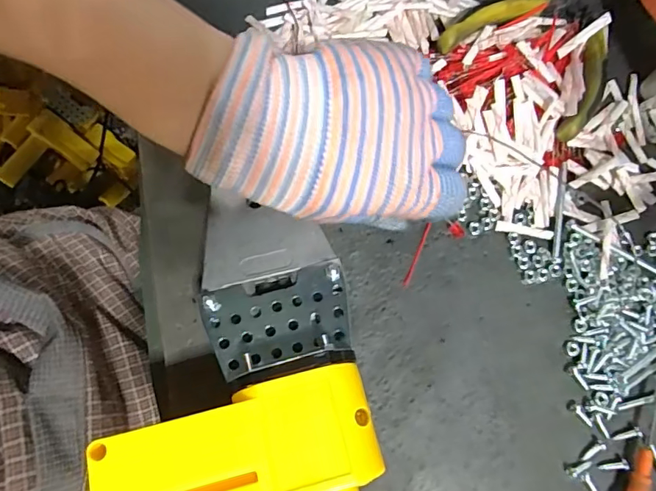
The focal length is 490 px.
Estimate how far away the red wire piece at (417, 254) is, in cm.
26.7
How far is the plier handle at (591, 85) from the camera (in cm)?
28.0
